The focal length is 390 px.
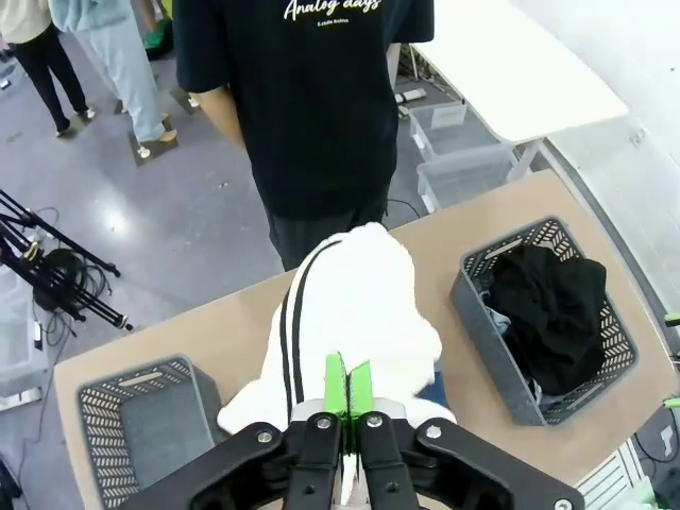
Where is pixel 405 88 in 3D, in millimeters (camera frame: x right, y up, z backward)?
(410, 1039, -2196)

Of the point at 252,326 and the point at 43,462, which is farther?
the point at 43,462

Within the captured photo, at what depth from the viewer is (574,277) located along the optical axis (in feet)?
1.699

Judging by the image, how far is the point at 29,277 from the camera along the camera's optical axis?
1175mm

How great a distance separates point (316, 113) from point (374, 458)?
599mm

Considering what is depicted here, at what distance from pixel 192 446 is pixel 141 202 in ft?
5.533

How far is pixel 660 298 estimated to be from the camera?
56.68 inches

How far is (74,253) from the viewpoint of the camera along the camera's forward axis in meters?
1.746

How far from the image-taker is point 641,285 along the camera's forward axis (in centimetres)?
153.9

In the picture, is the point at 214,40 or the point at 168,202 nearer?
the point at 214,40

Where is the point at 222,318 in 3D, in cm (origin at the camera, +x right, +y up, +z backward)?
(-21.0, -11.0, -66.7)

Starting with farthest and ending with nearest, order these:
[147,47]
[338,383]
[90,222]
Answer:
[147,47], [90,222], [338,383]

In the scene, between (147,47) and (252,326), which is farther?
(147,47)

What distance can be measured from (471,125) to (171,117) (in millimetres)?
1838

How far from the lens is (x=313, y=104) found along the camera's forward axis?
592mm

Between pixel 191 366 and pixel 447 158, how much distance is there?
61.05 inches

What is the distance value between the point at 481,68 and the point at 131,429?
1.245m

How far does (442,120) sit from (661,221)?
1282mm

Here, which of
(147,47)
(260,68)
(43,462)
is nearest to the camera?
(260,68)

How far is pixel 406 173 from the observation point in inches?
74.79

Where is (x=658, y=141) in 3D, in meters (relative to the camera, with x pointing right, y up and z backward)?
(1.412, 0.509, -1.215)

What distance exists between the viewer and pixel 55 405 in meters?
1.405

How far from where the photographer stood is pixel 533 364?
0.503 meters
